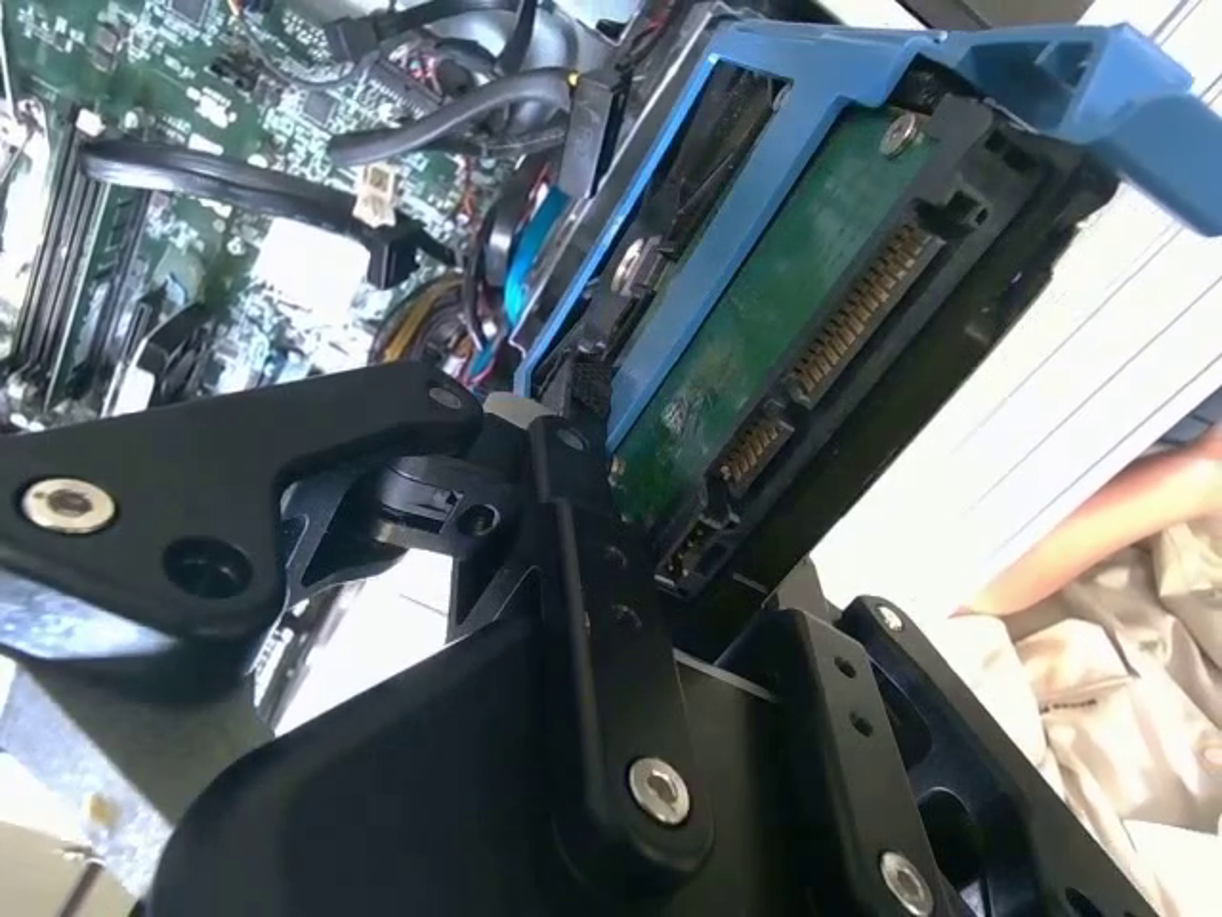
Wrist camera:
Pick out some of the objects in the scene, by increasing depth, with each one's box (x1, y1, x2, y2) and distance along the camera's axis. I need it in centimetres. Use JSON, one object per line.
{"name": "black cable", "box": [328, 67, 573, 166], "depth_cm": 15.2}
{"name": "black cable", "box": [80, 139, 453, 288], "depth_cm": 20.2}
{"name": "black cable", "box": [481, 157, 546, 288], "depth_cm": 24.8}
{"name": "black cable", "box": [496, 0, 538, 75], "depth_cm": 25.4}
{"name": "black cable", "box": [460, 208, 495, 350], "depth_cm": 28.9}
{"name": "black cable", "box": [430, 36, 496, 94], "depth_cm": 30.8}
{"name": "black cable", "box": [237, 15, 378, 90], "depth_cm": 31.5}
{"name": "green motherboard", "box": [0, 0, 498, 390], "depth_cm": 31.6}

